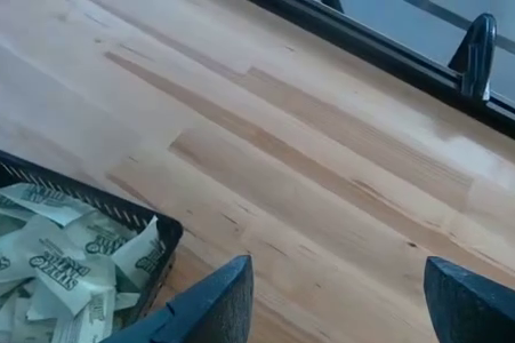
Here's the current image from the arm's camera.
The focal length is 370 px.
the pale sachet near (136, 257) est. width (inches) = 1.1
the pale sachet near (136, 257) distance from lens (inches) = 8.4
